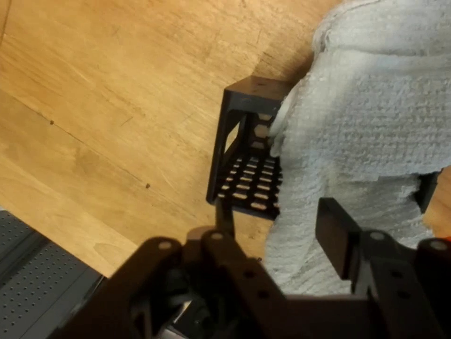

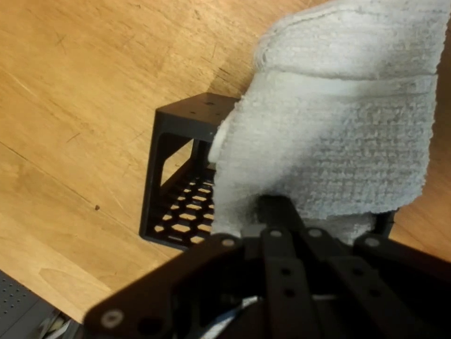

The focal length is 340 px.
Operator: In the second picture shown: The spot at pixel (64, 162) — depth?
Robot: Around 35.3 cm.
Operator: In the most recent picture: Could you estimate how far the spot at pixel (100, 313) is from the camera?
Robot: Its depth is about 8.6 cm.
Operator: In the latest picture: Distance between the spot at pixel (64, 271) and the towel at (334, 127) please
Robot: I get 36.3 cm.
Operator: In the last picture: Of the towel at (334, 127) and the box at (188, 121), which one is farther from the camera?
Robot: The box is deeper.
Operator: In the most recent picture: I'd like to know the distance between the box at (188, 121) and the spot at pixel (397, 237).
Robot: That's roughly 23.9 cm.
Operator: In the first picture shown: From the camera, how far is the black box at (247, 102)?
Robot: Around 20.8 cm.
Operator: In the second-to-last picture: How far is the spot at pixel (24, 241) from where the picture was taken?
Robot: The spot at pixel (24, 241) sits about 98.4 cm away.
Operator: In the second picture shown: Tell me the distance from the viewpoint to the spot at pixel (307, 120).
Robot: 15.3 cm.
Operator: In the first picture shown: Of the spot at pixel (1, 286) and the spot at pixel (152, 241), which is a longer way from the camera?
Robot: The spot at pixel (1, 286), I'd say.
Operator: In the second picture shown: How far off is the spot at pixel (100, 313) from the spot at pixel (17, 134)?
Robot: About 33.3 cm.
